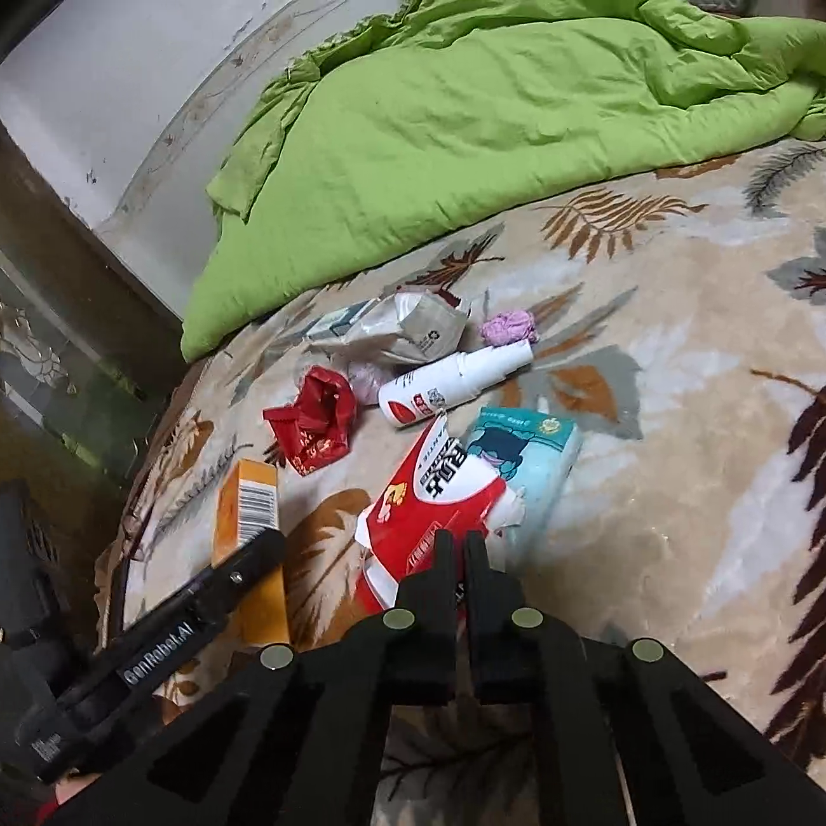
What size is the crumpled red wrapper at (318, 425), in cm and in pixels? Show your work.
Real size ≈ 5.7 cm
Opposite edges: (299, 389), (337, 460)
Size in the image = √((337 − 299)² + (460 − 389)²) = 81 px
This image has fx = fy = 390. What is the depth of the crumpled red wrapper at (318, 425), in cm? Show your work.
Distance from the camera = focal length × real size / size in the image = 390 × 5.7 / 81 = 27.4 cm
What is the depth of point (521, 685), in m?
0.066
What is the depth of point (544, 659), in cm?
6.5
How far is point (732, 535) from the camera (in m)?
0.116
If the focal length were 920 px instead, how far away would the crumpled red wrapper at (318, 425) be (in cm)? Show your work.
Distance from the camera = focal length × real size / size in the image = 920 × 5.7 / 81 = 64.7 cm
